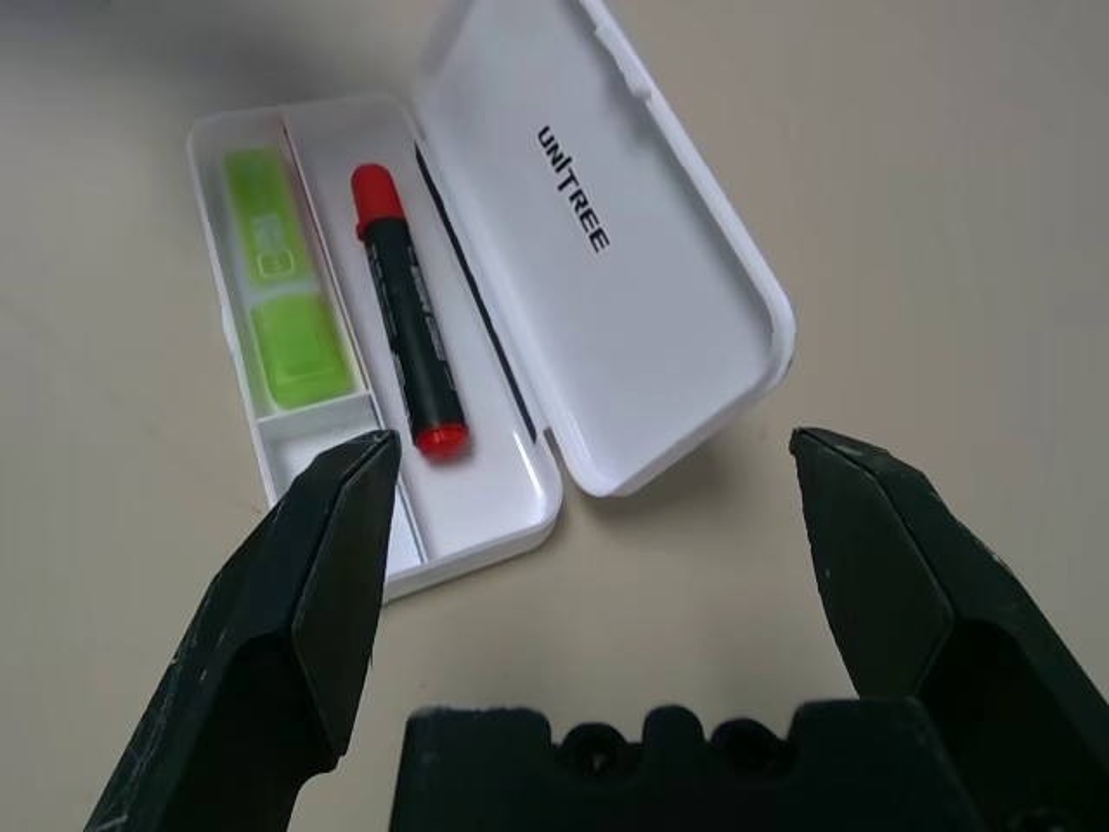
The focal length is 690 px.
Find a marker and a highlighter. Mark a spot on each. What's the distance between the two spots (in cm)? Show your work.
Marker: at (406, 311), depth: about 22.8 cm
Highlighter: at (279, 279), depth: about 23.1 cm
Difference in the image plane: about 4.5 cm
Depth difference = 23.1 - 22.8 = 0.3 cm
Distance = sqrt(difference in the image plane^2 + depth difference^2) = sqrt(4.5^2 + 0.3^2) = 4.5 cm
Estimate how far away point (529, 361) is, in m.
0.227
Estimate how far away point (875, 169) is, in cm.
31.8
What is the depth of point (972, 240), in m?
0.306
